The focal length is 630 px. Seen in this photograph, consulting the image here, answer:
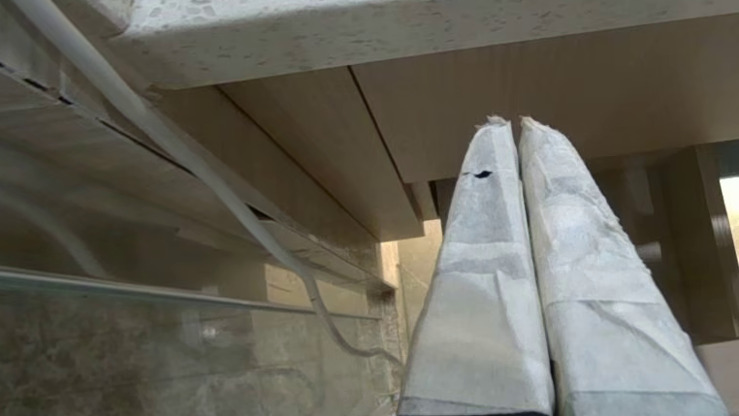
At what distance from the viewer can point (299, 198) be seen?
39.7 cm

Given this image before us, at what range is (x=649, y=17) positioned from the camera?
0.594ft

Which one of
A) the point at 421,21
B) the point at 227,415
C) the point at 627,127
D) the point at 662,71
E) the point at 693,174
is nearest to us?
the point at 421,21

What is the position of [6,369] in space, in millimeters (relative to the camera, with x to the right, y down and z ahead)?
(-492, 221, 942)

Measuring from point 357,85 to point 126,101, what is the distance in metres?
0.129

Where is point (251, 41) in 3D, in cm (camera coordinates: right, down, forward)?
(-3.2, -4.6, 17.6)

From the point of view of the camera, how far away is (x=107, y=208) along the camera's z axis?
0.783 ft

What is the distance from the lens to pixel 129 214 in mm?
252

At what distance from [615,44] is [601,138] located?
16.6 cm

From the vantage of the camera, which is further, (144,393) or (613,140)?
(144,393)

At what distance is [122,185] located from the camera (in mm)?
242

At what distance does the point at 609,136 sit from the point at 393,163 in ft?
0.503

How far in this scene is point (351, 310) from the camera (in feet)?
2.184

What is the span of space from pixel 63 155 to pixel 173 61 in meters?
0.049

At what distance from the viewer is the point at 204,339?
3.005 feet

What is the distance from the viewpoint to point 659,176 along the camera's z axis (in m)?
0.664

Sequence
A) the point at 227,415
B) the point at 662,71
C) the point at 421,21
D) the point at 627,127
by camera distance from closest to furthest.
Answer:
the point at 421,21, the point at 662,71, the point at 627,127, the point at 227,415

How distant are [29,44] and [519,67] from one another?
197 mm

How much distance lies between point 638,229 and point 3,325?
862 millimetres

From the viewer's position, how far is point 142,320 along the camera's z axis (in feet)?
3.069

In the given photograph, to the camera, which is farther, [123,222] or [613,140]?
[613,140]

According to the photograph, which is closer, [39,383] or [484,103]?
[484,103]

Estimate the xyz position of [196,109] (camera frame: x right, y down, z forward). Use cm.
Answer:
(-6.3, -3.6, 24.0)
